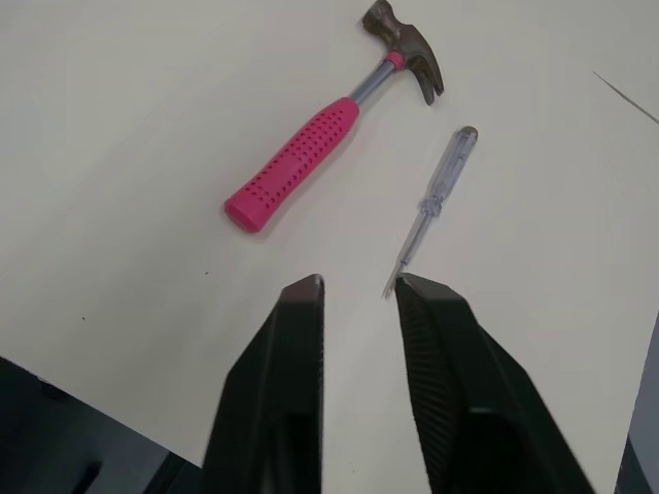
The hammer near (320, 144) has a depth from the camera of 22.9cm.
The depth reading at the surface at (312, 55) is 25.2cm.
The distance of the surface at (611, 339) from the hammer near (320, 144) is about 24.0cm.
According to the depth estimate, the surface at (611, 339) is 27.8cm from the camera.
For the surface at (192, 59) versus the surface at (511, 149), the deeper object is the surface at (511, 149).
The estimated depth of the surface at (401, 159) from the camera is 25.6cm.
